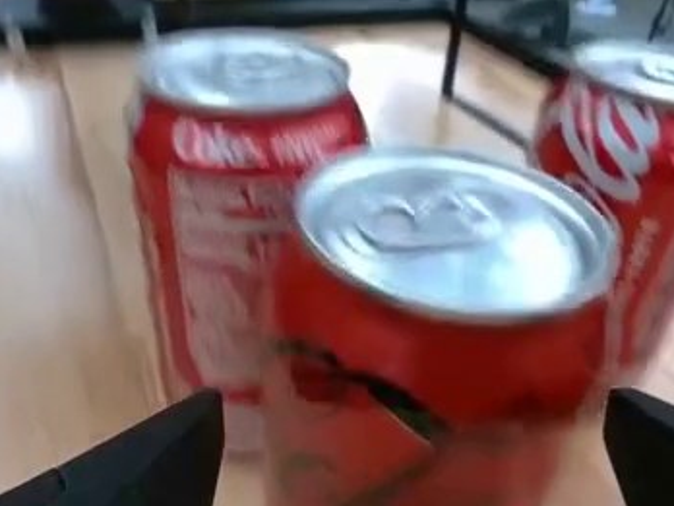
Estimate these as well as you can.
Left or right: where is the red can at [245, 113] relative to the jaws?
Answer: The answer is left.
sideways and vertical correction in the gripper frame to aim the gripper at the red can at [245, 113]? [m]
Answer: It's 0.037 meters left and 0.046 meters up in the gripper's frame.
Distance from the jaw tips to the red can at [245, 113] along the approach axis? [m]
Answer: Around 0.052 meters to go.
